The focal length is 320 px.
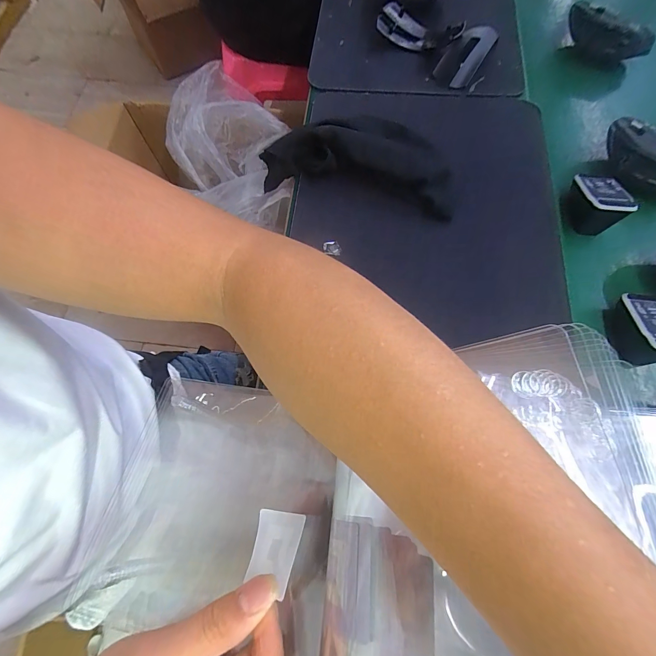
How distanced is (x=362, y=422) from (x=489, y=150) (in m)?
0.40

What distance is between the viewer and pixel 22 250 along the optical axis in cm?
14.3

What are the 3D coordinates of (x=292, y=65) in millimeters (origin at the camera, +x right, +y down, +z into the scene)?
(-95, -703, 858)

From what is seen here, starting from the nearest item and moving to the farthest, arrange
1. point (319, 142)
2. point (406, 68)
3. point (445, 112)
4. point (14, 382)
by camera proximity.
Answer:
point (14, 382) → point (319, 142) → point (445, 112) → point (406, 68)

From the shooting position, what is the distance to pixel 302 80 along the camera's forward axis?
2.907 feet

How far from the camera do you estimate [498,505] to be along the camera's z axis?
3.35 inches

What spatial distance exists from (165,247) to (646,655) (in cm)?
19.9

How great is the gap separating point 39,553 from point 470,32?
0.74 meters

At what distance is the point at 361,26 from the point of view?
51.1cm

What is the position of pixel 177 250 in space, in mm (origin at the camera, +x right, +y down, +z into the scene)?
(-74, -38, 158)

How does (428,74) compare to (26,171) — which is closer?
(26,171)

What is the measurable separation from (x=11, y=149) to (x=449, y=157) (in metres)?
0.38

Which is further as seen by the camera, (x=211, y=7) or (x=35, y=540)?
(x=211, y=7)

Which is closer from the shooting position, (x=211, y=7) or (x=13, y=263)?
(x=13, y=263)

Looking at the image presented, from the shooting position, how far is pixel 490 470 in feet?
0.29

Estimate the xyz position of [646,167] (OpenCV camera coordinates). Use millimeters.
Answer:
(371, -187, 371)

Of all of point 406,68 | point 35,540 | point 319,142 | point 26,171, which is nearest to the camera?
point 26,171

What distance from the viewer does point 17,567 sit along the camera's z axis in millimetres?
237

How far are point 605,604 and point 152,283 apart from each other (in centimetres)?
19.1

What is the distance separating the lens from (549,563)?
7.6 centimetres

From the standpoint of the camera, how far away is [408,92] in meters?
0.45

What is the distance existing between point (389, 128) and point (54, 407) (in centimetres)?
42.9

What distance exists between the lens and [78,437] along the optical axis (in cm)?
24.3
